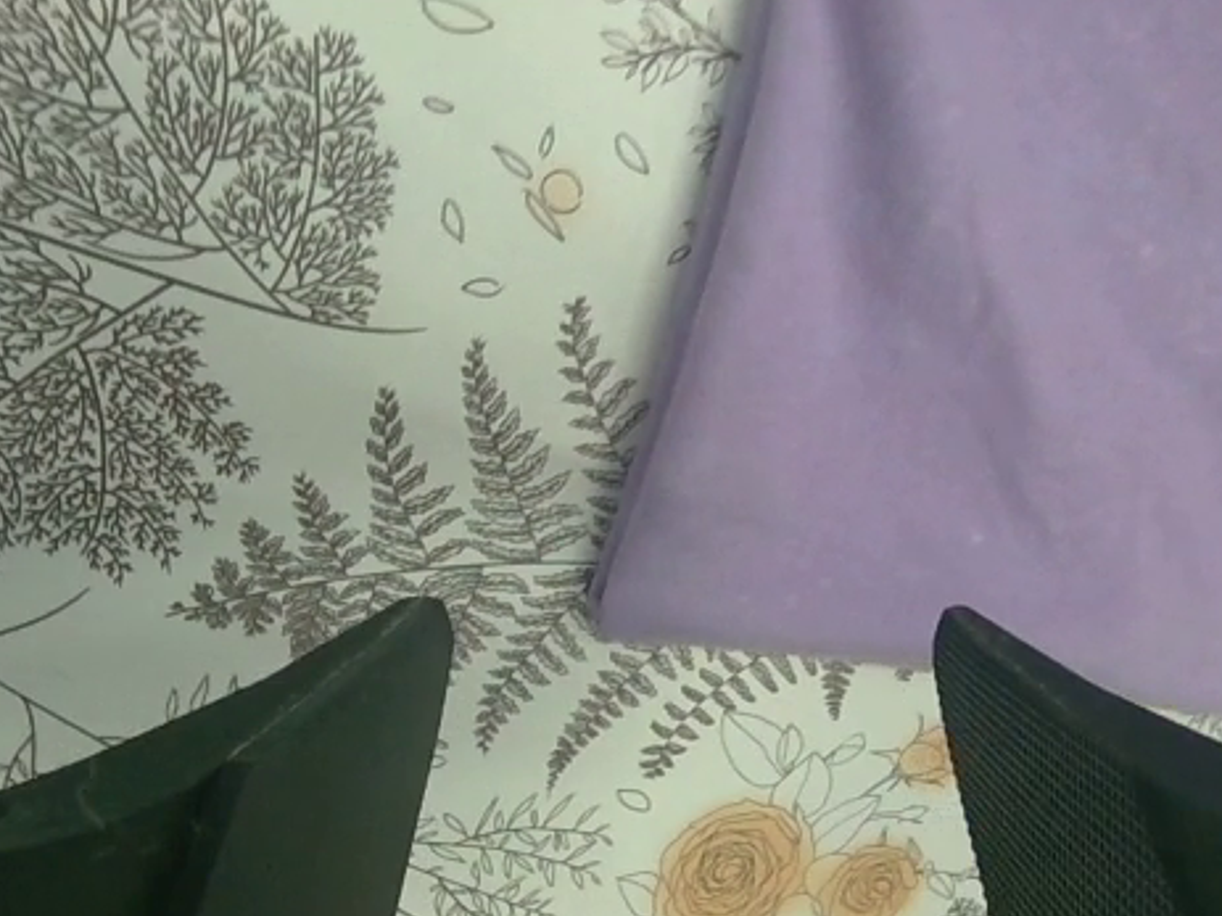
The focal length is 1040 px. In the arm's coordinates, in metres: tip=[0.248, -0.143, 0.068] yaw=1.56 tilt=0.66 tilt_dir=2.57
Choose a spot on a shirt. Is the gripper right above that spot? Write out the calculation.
Shirt: at (1109, 283)
Where the gripper would land: (573, 506)
Gap right in the image ≈ 0.119 m
Gap up in the image ≈ 0.037 m
Image right, in the arm's axes = (cos(yaw), sin(yaw)) = (cos(1.56), sin(1.56)) = (0.011, 1.000)
Image up, in the arm's axes = (-sin(yaw), cos(yaw)) = (-1.000, 0.011)
Move = gap right × image right + gap up × image up = 0.119 × (0.011, 1.000) + 0.037 × (-1.000, 0.011) = (-0.036, 0.119) m
New position = tip + move = (0.248, -0.143) + (-0.036, 0.119) = (0.212, -0.024) m
Distance to move = √((-0.036)² + 0.119²) = 0.124 m
Lined up (within 0.02 m)? 0.124 ≥ 0.02, so no
